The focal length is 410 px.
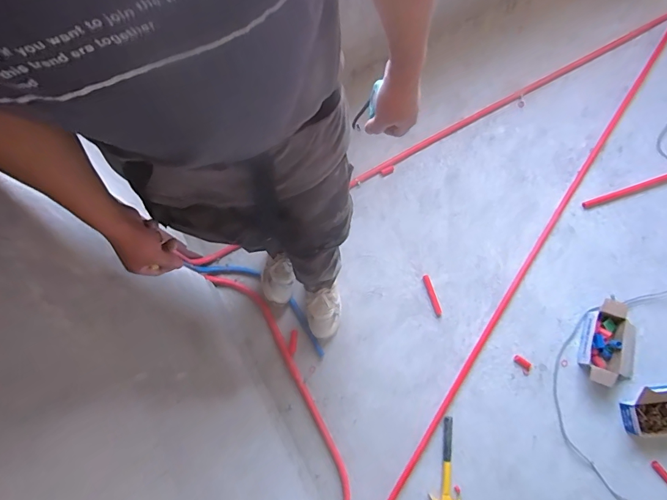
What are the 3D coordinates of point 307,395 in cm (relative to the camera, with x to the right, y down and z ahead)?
(-8.5, 48.9, 136.4)

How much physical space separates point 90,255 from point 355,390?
3.148ft

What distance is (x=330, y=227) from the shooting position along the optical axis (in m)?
0.734

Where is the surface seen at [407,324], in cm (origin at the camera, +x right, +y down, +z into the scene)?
(25.4, 25.4, 138.6)

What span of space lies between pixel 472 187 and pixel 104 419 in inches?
53.60

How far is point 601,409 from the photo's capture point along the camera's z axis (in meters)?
1.319

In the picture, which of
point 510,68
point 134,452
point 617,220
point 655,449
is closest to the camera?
point 134,452

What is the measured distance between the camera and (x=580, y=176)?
148.9 centimetres

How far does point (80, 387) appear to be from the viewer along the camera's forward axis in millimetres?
442

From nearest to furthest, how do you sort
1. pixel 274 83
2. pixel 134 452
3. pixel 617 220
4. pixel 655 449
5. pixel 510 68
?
pixel 274 83 < pixel 134 452 < pixel 655 449 < pixel 617 220 < pixel 510 68

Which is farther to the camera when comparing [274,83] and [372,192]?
[372,192]

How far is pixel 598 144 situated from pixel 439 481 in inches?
53.31

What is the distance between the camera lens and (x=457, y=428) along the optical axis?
1.332 meters

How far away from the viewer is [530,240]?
144.6 centimetres

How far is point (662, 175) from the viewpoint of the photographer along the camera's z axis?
1.495 m

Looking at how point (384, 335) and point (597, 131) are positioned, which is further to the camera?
point (597, 131)

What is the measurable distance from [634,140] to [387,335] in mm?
1206

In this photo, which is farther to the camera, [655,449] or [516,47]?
[516,47]

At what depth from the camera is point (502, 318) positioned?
4.632 feet

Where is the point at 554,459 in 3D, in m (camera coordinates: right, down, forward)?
(0.709, 0.671, 1.291)

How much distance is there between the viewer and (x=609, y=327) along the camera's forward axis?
1343 mm

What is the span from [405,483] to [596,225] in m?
1.124

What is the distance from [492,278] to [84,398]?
129.1 centimetres
